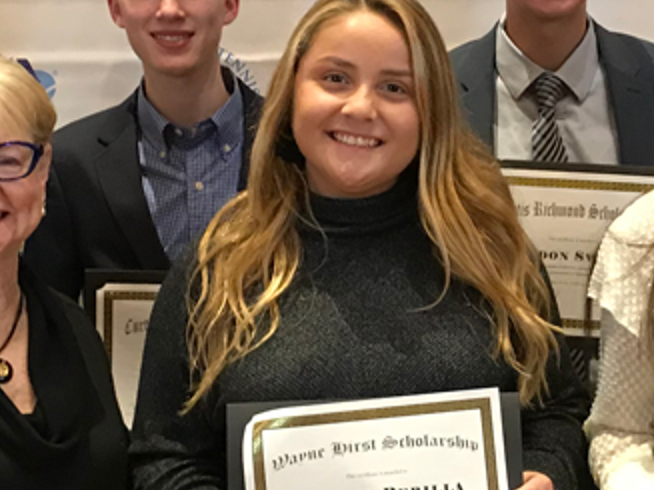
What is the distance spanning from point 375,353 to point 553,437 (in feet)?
1.17

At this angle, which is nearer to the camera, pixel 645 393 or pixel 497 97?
pixel 645 393

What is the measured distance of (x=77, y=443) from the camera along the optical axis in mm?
2138

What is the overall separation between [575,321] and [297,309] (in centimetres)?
75

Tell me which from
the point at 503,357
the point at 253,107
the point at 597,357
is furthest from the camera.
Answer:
the point at 253,107

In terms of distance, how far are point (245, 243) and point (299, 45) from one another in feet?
1.23

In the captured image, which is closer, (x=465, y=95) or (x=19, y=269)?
(x=19, y=269)

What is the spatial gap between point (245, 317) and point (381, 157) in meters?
0.36

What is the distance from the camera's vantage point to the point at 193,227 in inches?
117

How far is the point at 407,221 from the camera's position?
2249mm

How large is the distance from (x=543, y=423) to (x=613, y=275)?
0.96 ft

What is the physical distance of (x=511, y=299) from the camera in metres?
2.15

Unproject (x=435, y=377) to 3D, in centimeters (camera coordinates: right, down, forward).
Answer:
(18, 22, 210)

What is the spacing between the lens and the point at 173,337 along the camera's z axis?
2.21 m

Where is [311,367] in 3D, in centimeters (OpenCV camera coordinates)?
(-3, 21, 211)

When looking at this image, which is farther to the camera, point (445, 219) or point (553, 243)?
point (553, 243)

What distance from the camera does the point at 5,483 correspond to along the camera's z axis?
2.06m

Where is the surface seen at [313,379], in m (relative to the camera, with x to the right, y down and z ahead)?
(-0.02, 0.23, 2.10)

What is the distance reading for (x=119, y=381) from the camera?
9.38ft

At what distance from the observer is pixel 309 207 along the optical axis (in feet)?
7.50

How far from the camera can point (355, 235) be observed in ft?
7.34

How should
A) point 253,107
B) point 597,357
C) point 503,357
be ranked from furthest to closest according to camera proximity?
point 253,107
point 597,357
point 503,357

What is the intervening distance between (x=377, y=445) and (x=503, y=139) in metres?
1.19
